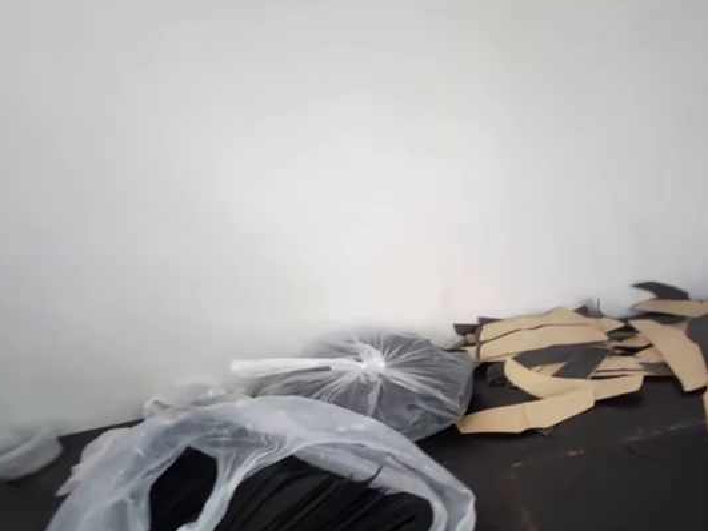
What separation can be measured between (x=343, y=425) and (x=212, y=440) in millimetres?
170

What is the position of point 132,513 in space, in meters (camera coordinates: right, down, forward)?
(-0.224, 0.339, 0.442)

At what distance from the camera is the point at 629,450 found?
0.399 m

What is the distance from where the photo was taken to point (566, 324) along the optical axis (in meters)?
0.621

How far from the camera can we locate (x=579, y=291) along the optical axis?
0.676m

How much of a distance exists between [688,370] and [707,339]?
79 mm

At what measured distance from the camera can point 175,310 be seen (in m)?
0.909

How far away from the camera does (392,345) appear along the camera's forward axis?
604mm

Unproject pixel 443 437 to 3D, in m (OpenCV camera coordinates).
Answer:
(0.121, 0.306, 0.529)

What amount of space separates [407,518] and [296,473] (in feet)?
0.468

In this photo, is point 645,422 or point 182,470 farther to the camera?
point 182,470

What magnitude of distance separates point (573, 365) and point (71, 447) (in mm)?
892

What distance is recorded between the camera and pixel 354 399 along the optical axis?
0.521 metres

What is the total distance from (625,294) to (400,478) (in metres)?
0.533

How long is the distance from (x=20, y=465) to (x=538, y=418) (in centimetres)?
84.4

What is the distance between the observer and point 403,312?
2.422ft

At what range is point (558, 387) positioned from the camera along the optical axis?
516 mm

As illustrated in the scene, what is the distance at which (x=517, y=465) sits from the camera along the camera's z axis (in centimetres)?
43.5

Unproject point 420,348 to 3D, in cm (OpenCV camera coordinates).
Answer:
(9.6, 15.8, 58.4)
